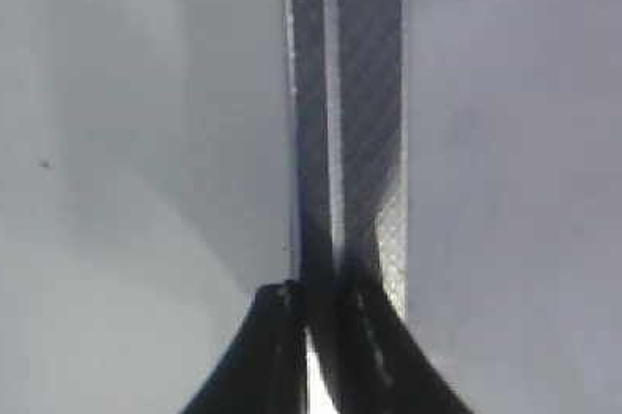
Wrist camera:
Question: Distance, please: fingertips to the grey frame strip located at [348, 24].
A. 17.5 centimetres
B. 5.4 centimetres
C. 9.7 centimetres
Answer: B

